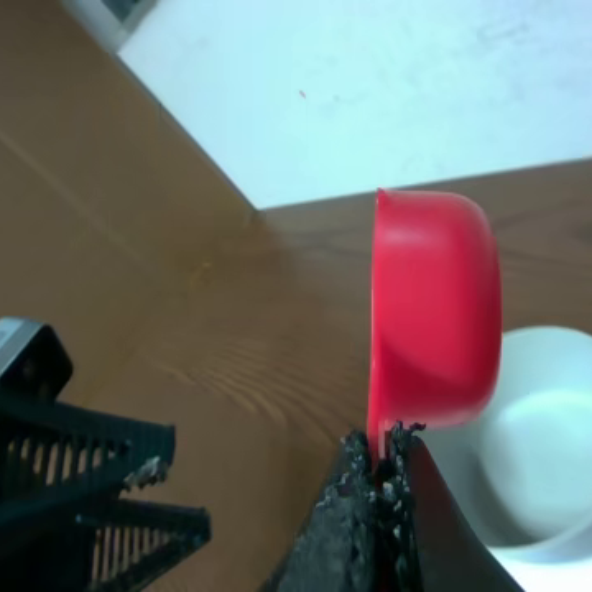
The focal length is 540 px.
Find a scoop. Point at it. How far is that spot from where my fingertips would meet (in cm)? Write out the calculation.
Where the fingertips would meet: at (365, 489), depth ≈ 9.5 cm
Scoop: at (434, 262), depth ≈ 10.2 cm
Ahead = object depth - fingertip depth = 10.2 - 9.5 = 0.7 cm
Right of the fingertips ≈ 1.3 cm
Down from the fingertips ≈ -4.1 cm
Total distance = √(ahead² + right² + down²) = √(0.7² + 1.3² + (-4.1)²) = 4.4 cm
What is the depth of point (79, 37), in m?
0.830
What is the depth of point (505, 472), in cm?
29.3
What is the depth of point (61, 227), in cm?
83.8
